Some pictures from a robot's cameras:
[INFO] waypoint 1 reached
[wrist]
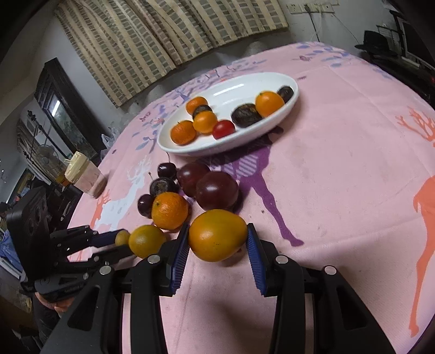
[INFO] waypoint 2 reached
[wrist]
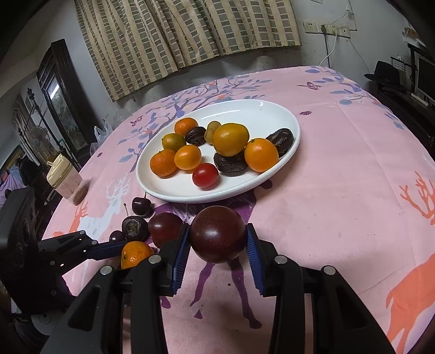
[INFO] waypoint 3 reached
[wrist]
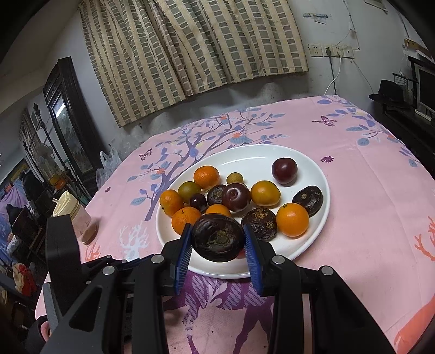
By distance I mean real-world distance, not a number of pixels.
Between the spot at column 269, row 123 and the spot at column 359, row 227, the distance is 383 millimeters.
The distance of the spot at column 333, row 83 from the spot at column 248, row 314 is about 1218 millimeters.
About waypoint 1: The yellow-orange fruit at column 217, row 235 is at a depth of 100 millimeters.
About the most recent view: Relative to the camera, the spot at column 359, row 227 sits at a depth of 149 millimeters.
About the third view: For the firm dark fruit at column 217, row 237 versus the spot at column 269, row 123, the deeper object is the spot at column 269, row 123.
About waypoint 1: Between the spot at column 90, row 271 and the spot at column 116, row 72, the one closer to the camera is the spot at column 90, row 271.
